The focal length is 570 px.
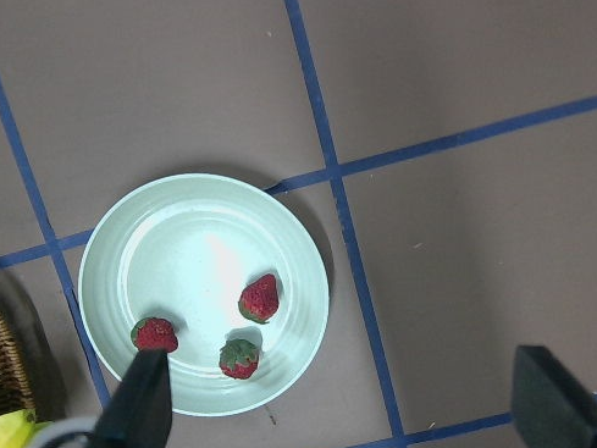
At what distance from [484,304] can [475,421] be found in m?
0.10

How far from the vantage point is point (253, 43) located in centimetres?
43.0

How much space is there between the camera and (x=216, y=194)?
1.447 ft

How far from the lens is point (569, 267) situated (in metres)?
0.45

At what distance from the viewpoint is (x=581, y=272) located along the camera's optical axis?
451mm

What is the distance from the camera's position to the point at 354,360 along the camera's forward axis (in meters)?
0.48

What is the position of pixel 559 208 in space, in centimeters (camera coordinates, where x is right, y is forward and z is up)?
(20.2, 44.2, 1.2)

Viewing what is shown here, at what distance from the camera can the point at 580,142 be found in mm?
431

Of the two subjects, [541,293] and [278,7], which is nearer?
[278,7]

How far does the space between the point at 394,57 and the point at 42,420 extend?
0.43 meters

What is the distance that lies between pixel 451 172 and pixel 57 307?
34.1 centimetres

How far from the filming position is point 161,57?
43.6 centimetres

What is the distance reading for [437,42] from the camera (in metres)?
0.42

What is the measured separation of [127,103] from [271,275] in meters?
0.18

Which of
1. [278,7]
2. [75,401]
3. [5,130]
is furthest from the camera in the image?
[75,401]

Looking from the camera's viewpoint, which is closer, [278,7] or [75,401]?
[278,7]

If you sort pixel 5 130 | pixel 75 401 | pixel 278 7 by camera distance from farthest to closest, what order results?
1. pixel 75 401
2. pixel 5 130
3. pixel 278 7

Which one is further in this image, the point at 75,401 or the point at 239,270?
the point at 75,401

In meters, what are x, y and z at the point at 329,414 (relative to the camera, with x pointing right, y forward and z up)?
(0.026, 0.486, -0.162)

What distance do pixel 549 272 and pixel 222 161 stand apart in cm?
27.3

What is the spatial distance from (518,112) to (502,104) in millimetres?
14

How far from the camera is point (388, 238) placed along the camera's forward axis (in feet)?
1.49

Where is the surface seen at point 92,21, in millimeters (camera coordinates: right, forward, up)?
(-157, 432, 154)
